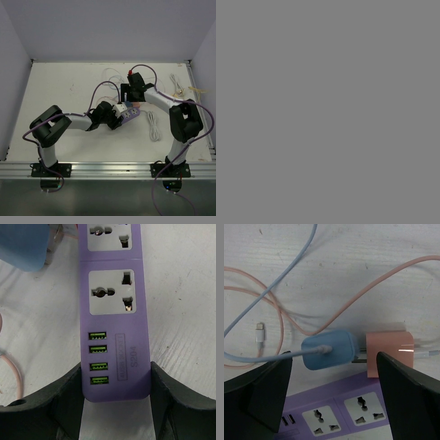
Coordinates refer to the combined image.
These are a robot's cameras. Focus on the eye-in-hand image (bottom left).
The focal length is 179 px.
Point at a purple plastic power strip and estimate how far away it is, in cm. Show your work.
Position in the image: (115, 316)
Endpoints: (79, 314), (146, 311)
Size in the image = √((146 - 79)² + (314 - 311)²) = 67 px
Real size ≈ 4.8 cm
Distance from the camera = focal length · real size / size in the image = 179 · 4.8 / 67 = 12.8 cm
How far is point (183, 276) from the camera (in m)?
0.167
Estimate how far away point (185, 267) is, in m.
0.168
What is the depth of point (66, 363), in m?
0.151
